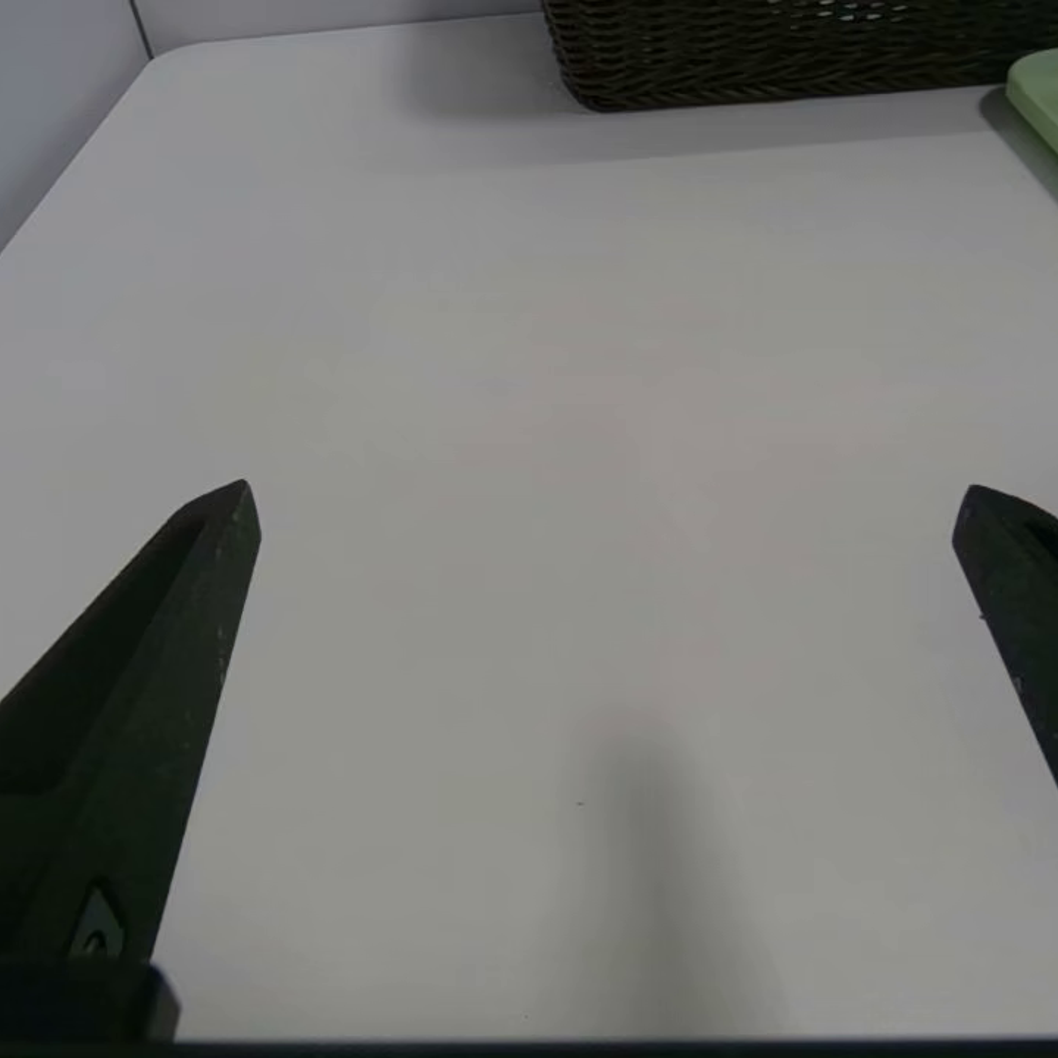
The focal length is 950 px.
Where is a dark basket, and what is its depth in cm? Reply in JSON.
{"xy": [653, 53], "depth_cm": 41.8}
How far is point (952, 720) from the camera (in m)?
0.202
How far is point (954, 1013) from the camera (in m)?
0.161
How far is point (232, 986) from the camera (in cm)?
17.7
